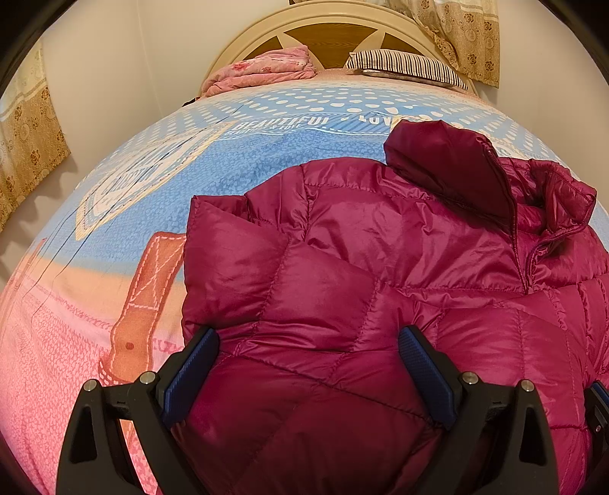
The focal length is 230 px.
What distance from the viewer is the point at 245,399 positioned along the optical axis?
0.267 feet

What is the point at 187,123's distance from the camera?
0.509 meters

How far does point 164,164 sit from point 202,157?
8.2 cm

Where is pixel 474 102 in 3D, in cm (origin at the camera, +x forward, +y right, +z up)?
(61.1, 70.0, 66.7)

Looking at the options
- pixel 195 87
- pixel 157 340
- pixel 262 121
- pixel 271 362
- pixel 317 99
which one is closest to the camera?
pixel 271 362

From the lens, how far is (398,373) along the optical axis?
8.8 cm

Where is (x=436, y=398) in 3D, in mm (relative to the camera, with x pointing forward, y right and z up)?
(63, 46, -49)

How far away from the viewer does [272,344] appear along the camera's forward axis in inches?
3.87

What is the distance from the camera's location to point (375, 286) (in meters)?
0.110

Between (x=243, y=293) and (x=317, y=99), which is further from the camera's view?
(x=317, y=99)

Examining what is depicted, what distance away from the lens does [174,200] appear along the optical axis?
215 millimetres

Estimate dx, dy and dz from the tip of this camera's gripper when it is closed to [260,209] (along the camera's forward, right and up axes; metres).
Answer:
(0.018, -0.030, 0.069)

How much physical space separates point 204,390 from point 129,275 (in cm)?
13.5

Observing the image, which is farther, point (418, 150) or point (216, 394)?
point (418, 150)

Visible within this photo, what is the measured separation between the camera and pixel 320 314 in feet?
0.330

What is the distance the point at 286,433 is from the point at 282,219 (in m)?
0.113

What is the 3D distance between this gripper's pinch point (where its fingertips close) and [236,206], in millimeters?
85

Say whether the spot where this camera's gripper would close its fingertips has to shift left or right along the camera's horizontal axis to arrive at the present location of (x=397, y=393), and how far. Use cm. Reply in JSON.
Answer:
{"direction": "right", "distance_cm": 3.7}

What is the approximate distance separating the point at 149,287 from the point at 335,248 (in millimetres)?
139

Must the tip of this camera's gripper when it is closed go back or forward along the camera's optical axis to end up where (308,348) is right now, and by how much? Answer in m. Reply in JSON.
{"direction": "back", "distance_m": 0.033}

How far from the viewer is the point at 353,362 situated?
0.310 ft

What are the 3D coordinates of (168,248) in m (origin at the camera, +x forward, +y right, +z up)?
(0.169, -0.115, 0.012)

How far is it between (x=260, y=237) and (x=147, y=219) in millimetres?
177

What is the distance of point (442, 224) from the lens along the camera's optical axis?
12.3 cm

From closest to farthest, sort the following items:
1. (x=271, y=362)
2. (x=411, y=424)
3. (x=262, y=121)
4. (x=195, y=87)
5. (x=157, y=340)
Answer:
(x=411, y=424), (x=271, y=362), (x=157, y=340), (x=262, y=121), (x=195, y=87)

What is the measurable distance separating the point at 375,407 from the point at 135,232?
25.1 centimetres
